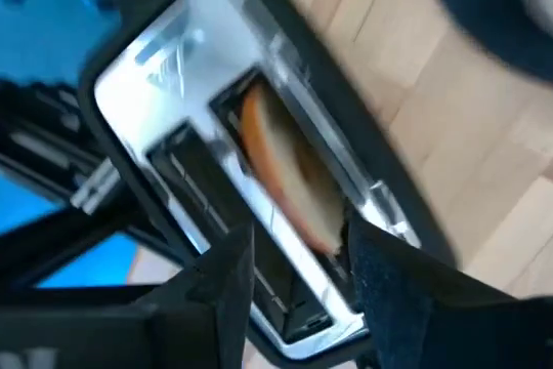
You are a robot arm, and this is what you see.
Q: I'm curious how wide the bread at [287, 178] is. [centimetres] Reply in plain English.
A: About 3.2 cm across.
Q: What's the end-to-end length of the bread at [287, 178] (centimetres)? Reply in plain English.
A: Maybe 8.9 cm.
